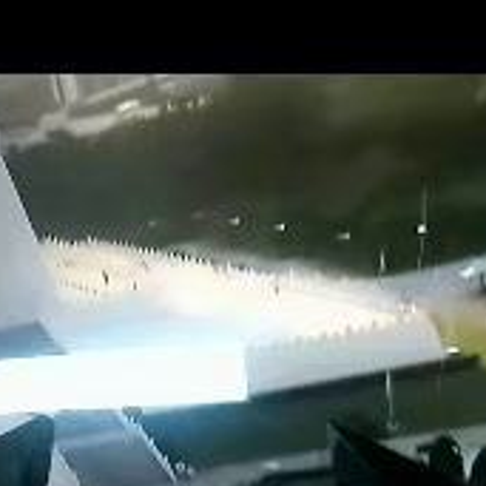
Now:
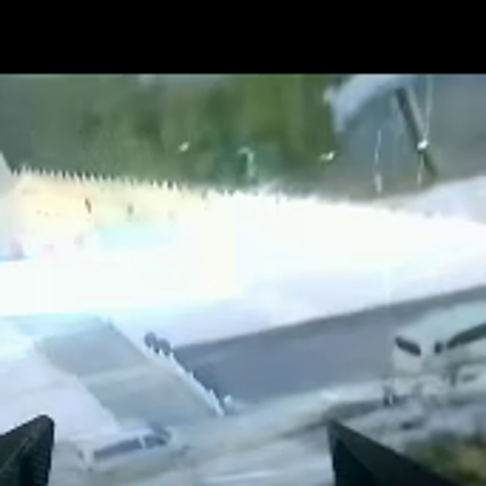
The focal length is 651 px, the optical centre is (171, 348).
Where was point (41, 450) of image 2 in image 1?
on the gripper
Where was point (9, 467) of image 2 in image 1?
on the gripper
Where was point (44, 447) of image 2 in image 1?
on the gripper
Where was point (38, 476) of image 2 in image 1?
on the gripper
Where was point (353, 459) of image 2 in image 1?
on the gripper
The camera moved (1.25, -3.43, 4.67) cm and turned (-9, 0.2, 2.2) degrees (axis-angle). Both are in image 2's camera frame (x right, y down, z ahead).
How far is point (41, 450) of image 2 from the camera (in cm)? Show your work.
In image 1: it moves with the camera, so can't triangulate
Depth ~ 15.6 cm
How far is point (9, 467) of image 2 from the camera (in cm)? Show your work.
In image 1: it moves with the camera, so can't triangulate
Depth ~ 13.5 cm
